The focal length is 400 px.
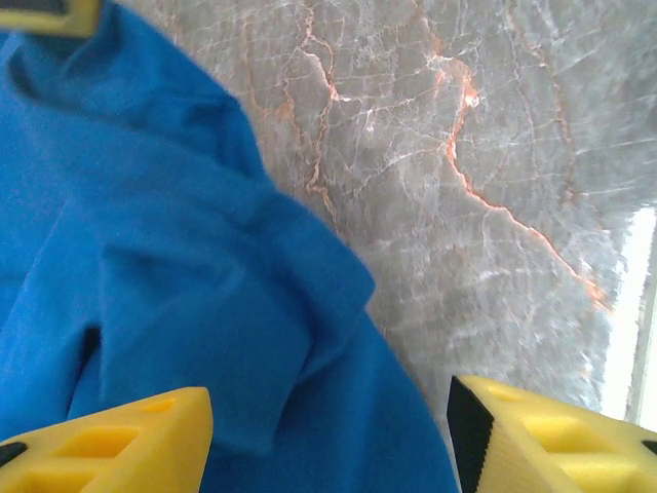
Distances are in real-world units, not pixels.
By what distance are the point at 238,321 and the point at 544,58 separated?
0.553 ft

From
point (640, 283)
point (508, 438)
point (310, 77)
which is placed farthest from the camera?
point (310, 77)

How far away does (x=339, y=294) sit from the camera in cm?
13.5

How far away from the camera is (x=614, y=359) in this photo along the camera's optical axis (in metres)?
0.15

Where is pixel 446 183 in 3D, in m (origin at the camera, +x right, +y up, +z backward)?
(0.054, 0.028, -0.178)

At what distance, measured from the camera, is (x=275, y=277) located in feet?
0.44

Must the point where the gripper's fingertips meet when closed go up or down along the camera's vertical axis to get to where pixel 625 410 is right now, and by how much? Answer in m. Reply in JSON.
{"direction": "down", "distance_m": 0.024}

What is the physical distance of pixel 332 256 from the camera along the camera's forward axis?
0.14 m

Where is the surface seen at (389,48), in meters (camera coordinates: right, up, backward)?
(0.033, 0.098, -0.198)

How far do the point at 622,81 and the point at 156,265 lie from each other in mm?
192

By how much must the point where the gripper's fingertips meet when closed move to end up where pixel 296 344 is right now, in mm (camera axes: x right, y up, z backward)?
(-10, 3, -39)

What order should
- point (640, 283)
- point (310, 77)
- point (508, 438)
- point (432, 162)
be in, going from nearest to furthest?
point (508, 438)
point (640, 283)
point (432, 162)
point (310, 77)

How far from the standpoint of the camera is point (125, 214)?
0.13m

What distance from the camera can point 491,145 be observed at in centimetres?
17.5

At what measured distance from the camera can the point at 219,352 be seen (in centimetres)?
12.3

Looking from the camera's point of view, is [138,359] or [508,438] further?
[138,359]

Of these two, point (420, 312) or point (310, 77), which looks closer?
point (420, 312)

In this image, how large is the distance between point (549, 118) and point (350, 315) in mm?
121

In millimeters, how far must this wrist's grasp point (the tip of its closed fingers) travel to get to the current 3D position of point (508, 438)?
41

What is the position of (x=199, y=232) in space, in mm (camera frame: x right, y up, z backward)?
(-39, 5, -128)

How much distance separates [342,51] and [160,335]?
0.538 feet

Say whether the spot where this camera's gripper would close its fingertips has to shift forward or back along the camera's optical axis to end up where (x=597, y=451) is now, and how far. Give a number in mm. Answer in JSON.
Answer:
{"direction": "back", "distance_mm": 33}

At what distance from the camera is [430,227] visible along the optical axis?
6.99 inches

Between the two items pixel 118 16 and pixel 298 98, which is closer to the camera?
pixel 118 16

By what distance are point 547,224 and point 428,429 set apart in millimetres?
95

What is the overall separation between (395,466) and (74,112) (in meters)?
0.16

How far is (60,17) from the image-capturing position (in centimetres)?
10.5
